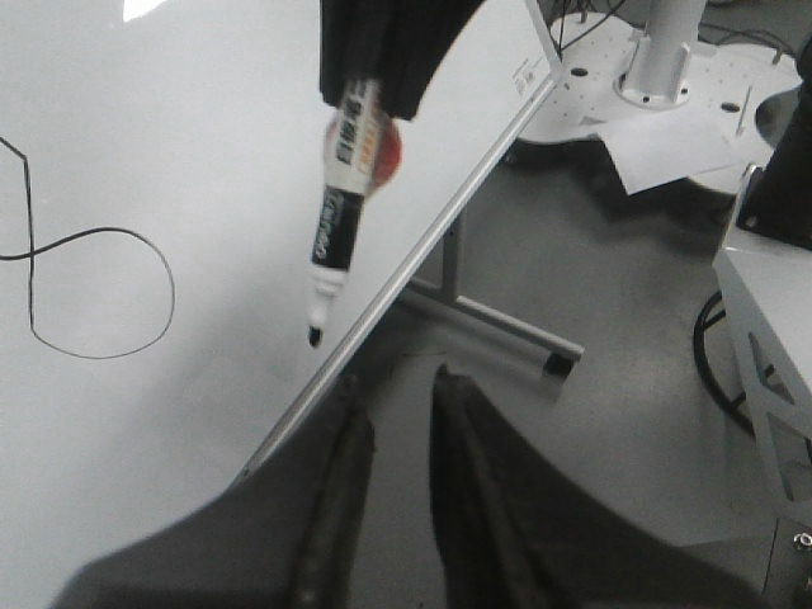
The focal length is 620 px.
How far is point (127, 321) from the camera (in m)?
0.396
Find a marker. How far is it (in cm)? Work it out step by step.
Location: (353, 142)
Edge pixels: (314, 346), (365, 80)
Size in the image = sqrt((365 - 314)**2 + (346 - 80)**2) = 271 px
Physical size ~ 9.9 cm
Depth = focal length * physical size / size in the image = 620 * 9.9 / 271 = 22.6 cm
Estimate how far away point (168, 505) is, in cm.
41.7
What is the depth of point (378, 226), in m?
0.549
